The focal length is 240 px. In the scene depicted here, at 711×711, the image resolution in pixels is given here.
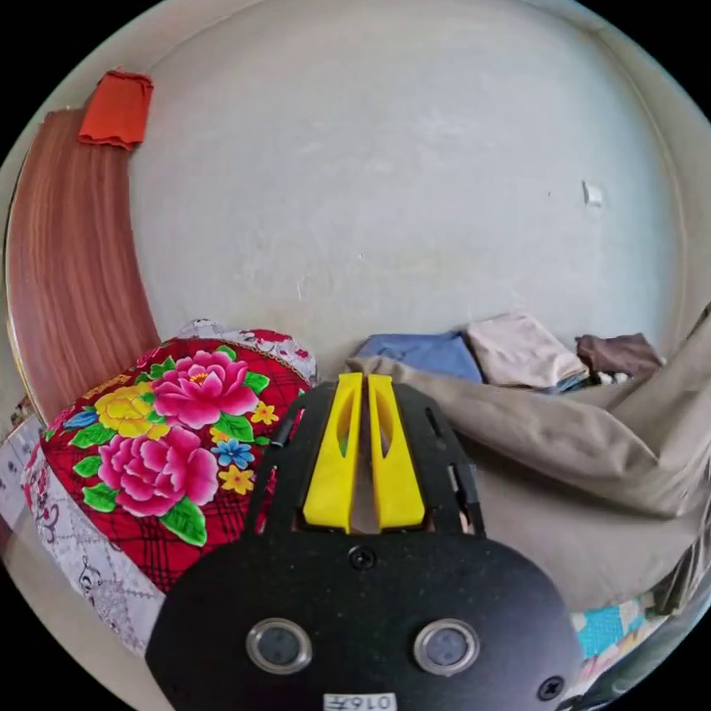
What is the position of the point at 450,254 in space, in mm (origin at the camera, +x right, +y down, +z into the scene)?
(374, -409, 851)

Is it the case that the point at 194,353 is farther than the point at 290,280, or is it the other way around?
the point at 290,280

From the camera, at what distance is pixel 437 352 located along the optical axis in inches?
30.44

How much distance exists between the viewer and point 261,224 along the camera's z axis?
2.733 feet

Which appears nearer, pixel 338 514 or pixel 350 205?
pixel 338 514

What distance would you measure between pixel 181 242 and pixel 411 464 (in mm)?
1271

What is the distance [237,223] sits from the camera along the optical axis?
0.83 meters

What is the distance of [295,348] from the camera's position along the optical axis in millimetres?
853

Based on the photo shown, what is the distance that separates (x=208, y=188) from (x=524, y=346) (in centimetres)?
141.1

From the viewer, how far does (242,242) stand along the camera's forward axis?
86.2 centimetres

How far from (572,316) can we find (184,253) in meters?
1.90

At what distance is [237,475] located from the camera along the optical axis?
0.40 meters

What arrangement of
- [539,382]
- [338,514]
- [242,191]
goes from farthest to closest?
[242,191], [539,382], [338,514]

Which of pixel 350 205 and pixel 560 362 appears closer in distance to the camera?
pixel 560 362

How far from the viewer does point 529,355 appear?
65.4 centimetres

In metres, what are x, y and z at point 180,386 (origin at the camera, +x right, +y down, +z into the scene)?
(-0.473, 0.076, 0.530)

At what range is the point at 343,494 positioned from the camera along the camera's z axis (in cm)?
6.3

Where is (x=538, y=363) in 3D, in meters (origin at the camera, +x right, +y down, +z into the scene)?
(0.586, 0.017, 0.616)

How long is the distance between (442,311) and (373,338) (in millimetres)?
320

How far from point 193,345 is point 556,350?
1215mm

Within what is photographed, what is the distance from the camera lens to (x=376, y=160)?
72.2 cm

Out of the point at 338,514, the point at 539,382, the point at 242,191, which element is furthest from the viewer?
the point at 242,191

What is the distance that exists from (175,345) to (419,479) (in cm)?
87.7
